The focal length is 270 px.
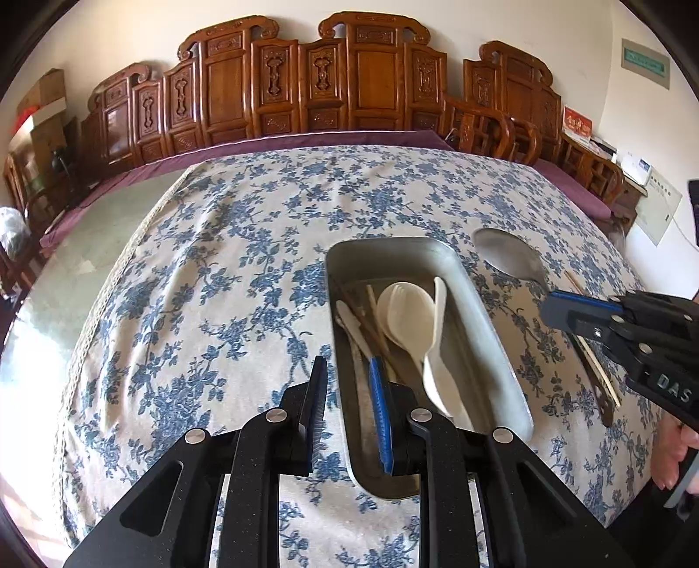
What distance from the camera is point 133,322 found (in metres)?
0.237

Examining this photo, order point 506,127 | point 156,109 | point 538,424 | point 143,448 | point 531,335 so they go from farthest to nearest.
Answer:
point 156,109 > point 506,127 > point 531,335 > point 538,424 > point 143,448

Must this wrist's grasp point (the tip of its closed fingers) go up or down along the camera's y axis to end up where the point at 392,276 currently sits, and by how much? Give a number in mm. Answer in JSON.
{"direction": "up", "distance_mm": 57}

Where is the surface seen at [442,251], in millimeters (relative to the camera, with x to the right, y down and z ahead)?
(91, -44, 248)

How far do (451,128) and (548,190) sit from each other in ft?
2.262

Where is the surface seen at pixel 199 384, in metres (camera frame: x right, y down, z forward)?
(-0.132, 0.077, 0.202)

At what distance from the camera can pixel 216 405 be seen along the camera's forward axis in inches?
7.52

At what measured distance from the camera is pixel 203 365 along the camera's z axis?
21.5cm

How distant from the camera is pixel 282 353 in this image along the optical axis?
22.7 centimetres

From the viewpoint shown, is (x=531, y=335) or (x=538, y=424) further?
(x=531, y=335)

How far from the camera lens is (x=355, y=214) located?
1.203 ft

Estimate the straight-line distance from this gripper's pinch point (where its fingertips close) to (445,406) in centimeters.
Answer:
8.5

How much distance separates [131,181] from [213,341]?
4.003ft

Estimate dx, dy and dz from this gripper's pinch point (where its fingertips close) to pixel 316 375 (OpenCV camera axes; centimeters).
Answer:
(-1.3, -0.3, -2.3)

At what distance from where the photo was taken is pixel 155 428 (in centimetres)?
16.9

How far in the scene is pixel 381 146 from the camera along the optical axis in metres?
0.586

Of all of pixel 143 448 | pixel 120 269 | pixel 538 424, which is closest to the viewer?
pixel 143 448

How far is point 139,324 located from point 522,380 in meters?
0.407

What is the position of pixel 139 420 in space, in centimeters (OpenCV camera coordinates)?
(-19.1, 11.3, 17.0)

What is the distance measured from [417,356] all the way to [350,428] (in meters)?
0.078

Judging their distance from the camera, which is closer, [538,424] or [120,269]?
[538,424]

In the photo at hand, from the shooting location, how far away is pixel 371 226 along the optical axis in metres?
0.351

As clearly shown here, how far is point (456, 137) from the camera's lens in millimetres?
953

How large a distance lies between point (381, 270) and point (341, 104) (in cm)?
112.5

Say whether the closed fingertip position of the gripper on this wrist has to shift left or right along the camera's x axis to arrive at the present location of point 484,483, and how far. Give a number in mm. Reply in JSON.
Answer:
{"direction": "right", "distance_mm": 39}

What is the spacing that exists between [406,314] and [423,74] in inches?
51.49

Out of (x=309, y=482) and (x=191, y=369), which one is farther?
(x=191, y=369)
